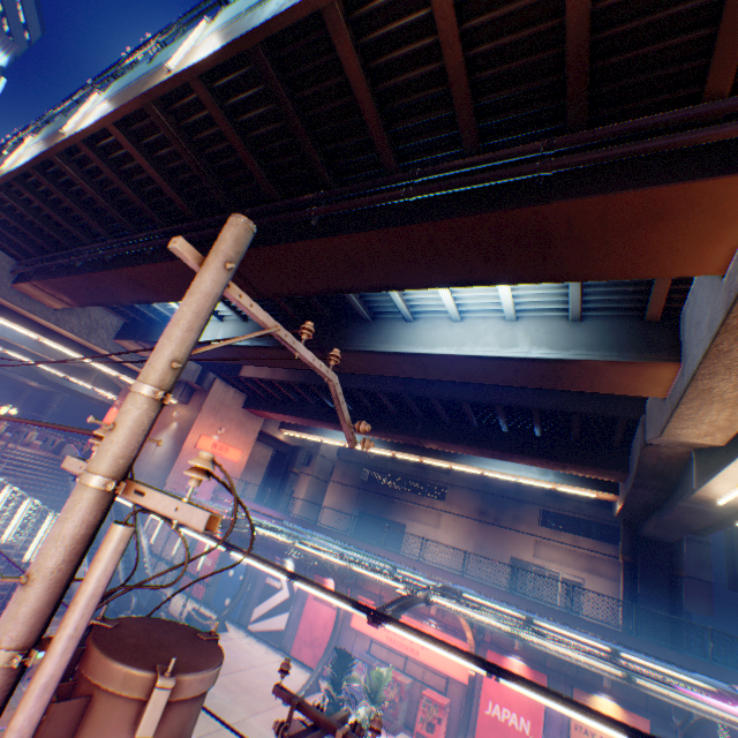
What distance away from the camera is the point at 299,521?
25.1 m

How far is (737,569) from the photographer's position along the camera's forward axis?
4675 centimetres

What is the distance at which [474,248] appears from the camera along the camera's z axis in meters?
7.62

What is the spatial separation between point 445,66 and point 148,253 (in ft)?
36.6

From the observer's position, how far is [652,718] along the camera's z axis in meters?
14.4

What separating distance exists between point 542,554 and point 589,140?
3896 centimetres

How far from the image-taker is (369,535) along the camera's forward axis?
149ft

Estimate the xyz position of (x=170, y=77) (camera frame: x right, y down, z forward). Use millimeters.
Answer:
(-4207, -6158, 7805)

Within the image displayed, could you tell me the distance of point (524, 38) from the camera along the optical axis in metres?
5.67

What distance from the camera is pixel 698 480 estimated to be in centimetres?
1242

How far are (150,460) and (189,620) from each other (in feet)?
41.8

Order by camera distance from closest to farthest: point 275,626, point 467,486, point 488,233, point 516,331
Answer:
1. point 488,233
2. point 516,331
3. point 275,626
4. point 467,486

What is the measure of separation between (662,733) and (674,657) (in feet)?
8.73

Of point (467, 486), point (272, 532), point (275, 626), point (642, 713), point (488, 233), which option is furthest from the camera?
point (467, 486)

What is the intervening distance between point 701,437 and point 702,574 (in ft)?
100

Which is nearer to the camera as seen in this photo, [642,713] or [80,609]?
[80,609]

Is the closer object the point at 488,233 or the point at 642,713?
the point at 488,233

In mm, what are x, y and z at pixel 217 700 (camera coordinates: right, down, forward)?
(-6215, 13589, 15125)

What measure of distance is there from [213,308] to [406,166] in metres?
7.28

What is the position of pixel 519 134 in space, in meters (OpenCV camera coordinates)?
(2.78, -4.34, 6.82)

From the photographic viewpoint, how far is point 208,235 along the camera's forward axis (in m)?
10.8

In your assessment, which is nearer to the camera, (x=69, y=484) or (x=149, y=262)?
(x=149, y=262)

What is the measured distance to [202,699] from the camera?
2.31 m
